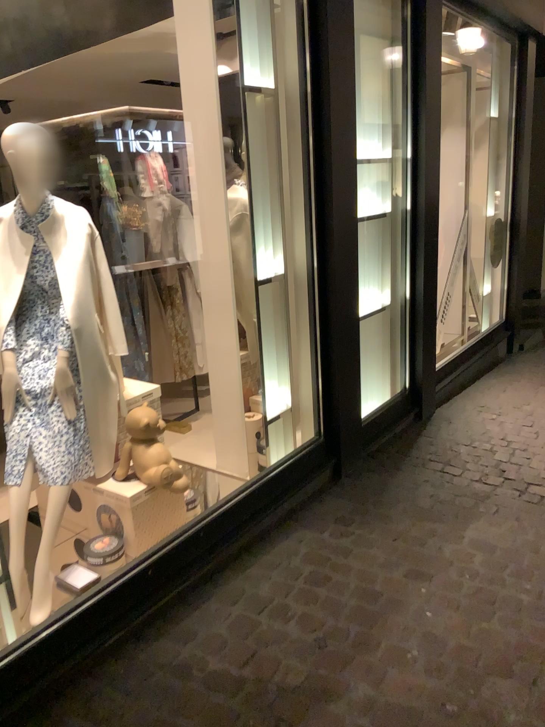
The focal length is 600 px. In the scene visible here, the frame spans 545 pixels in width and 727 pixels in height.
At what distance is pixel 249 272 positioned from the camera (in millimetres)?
3359

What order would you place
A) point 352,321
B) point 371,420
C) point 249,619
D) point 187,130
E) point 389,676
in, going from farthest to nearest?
point 371,420 → point 187,130 → point 352,321 → point 249,619 → point 389,676

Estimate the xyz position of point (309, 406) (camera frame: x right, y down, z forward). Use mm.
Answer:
(186, 247, 2939)

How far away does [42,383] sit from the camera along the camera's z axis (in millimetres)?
2320

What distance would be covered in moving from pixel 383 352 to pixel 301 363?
2.65 ft

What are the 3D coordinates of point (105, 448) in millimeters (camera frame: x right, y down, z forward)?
(-708, 397, 2562)

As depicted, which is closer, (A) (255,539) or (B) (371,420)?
(A) (255,539)

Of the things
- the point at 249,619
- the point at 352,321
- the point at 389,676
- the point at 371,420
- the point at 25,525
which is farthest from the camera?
the point at 371,420

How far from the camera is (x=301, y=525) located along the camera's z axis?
257cm

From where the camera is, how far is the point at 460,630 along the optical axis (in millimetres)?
1931

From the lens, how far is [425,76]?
3.27 m

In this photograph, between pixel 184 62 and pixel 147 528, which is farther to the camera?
pixel 184 62

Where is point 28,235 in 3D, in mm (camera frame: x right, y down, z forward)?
(-971, -479, 2404)

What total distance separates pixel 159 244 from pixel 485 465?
2328 millimetres

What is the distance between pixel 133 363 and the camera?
3.38 meters

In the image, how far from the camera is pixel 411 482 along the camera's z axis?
2967mm

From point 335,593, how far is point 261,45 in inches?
90.2

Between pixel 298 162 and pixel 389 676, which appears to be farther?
pixel 298 162

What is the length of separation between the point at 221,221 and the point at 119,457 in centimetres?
134

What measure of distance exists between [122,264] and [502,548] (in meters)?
2.51

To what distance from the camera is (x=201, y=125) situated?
9.78 ft

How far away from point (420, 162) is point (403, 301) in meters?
0.82

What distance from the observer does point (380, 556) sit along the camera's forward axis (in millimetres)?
2340
